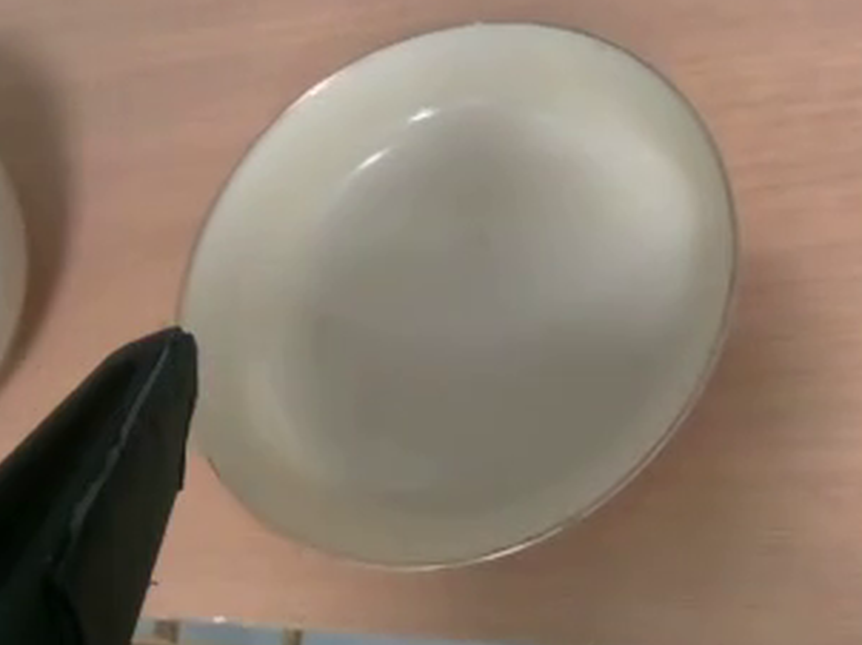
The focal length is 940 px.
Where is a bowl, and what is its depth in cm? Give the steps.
Pixel: (458, 286)
Edge pixels: (246, 505), (668, 84)
Apparent size = √((668 − 246)² + (505 − 84)²) = 596 px
True size ≈ 15.5 cm
Distance = focal length × true size / apparent size = 940 × 15.5 / 596 = 24.4 cm
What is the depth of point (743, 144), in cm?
26.1
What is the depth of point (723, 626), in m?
0.21
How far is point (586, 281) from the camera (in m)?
0.26
